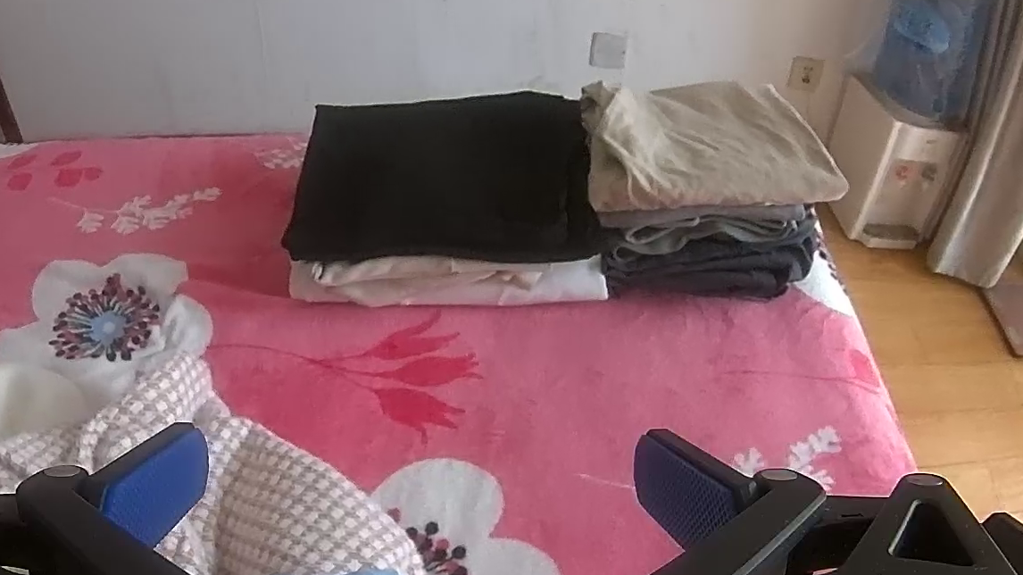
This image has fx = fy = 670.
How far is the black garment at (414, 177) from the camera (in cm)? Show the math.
Physical size ≈ 26.7 cm
Edge pixels: (300, 177), (586, 177)
Size in pixels = 586 − 300 = 286 px
Depth = focal length × physical size / size in pixels = 670 × 26.7 / 286 = 62.5 cm
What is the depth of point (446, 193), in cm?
59.1
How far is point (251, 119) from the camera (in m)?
1.582
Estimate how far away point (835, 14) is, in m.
1.217
